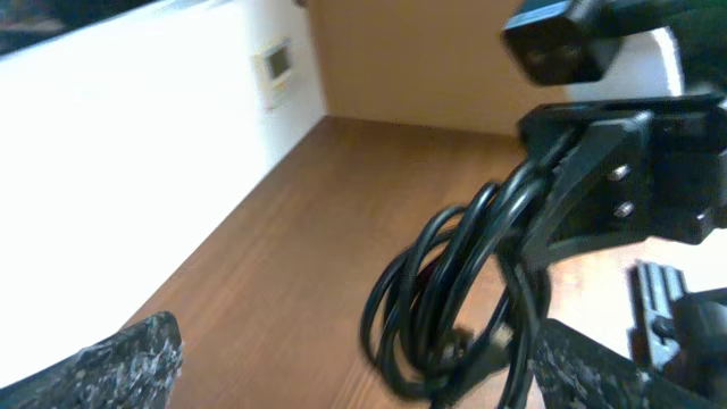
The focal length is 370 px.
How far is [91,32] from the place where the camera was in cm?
50.9

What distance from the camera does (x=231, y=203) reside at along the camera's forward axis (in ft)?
2.582

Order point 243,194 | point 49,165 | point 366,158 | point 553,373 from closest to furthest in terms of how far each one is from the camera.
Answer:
point 553,373 → point 49,165 → point 243,194 → point 366,158

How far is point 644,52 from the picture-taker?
16.8 centimetres

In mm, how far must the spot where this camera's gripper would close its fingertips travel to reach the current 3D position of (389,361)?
86

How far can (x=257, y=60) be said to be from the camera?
77.9 centimetres

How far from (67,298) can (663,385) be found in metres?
0.661

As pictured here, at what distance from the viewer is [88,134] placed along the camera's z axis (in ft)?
1.647

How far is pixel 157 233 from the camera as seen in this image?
63.1 centimetres

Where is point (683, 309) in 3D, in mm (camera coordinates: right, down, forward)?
(324, 106, 371)

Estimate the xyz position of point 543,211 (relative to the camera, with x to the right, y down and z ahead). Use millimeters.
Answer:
(81, 3, 167)

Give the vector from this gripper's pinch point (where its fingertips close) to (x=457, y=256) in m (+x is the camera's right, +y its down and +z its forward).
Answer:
(0.042, -0.011, 0.067)

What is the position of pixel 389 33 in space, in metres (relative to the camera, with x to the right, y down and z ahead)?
(0.059, -0.406, 0.868)

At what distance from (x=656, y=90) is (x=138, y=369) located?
228 mm

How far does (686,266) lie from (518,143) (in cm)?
41.0

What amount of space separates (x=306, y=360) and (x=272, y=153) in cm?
52.2

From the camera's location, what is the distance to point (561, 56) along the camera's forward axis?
0.589ft

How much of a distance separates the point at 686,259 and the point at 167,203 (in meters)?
0.863

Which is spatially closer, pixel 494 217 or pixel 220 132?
pixel 494 217

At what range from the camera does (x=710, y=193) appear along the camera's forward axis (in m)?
0.165

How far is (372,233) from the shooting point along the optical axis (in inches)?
27.60

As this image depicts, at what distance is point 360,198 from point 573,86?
59.9cm

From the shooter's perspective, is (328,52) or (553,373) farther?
(328,52)

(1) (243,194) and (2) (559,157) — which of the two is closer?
(2) (559,157)

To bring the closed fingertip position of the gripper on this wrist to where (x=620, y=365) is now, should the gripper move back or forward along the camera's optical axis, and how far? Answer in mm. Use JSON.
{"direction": "back", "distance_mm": 26}

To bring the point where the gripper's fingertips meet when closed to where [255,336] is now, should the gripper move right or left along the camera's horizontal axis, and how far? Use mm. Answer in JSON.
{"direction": "left", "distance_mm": 165}

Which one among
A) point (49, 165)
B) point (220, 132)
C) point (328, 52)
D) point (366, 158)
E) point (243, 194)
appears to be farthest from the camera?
point (328, 52)
